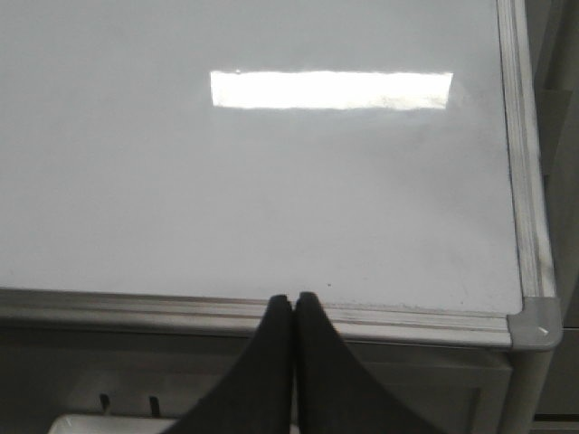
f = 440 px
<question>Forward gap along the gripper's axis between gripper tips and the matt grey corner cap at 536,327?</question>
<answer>The forward distance from the fingertips along the gripper's pointing direction to the matt grey corner cap at 536,327 is 4.7 inches.</answer>
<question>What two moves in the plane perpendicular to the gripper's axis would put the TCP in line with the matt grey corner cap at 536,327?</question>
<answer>To center the matt grey corner cap at 536,327 on the tool axis, the gripper moves 5.6 inches right and 3.4 inches down.</answer>
